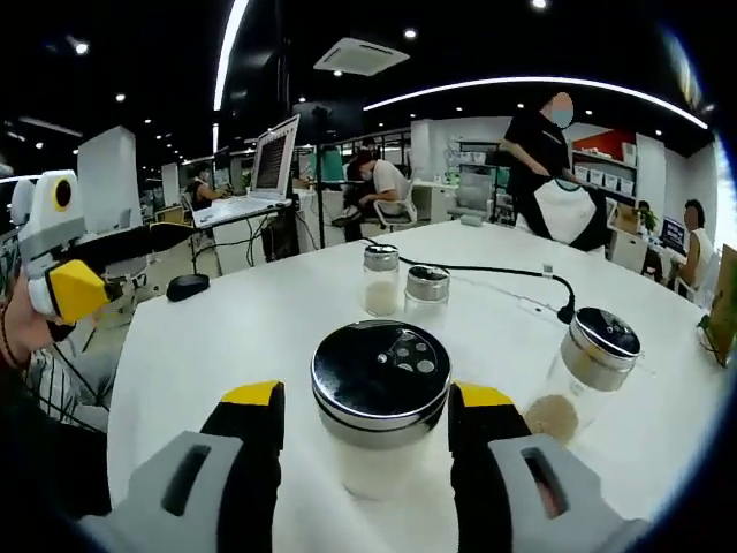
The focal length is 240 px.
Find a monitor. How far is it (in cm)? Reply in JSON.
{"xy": [274, 144], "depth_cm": 62.4}
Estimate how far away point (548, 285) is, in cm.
38.4
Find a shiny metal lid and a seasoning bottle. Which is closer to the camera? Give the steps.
Shiny metal lid: at (380, 371), depth ≈ 7.6 cm
Seasoning bottle: at (380, 258), depth ≈ 29.2 cm
Comparison: 7.6 < 29.2
Closer to the camera: shiny metal lid
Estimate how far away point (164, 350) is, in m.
0.23
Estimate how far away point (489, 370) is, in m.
0.22
